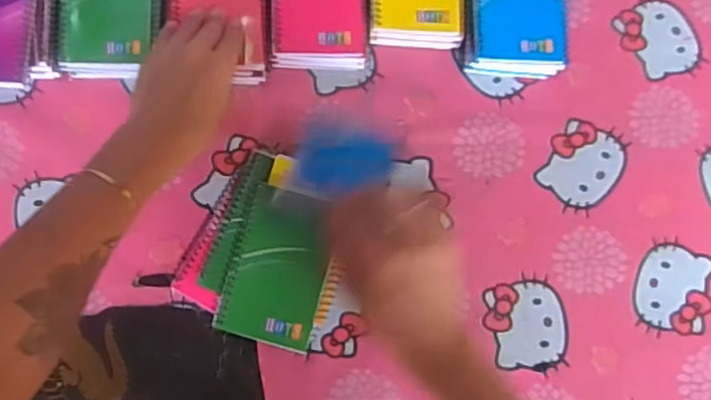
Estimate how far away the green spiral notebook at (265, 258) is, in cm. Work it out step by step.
Edge pixels: (273, 187), (233, 335)
Actual size ~ 12.8 cm
Size in the image = sqrt((273 - 233)**2 + (335 - 187)**2) = 153 px
Focal length ~ 650 px
Distance from the camera = focal length * actual size / size in the image = 650 * 12.8 / 153 = 54.4 cm
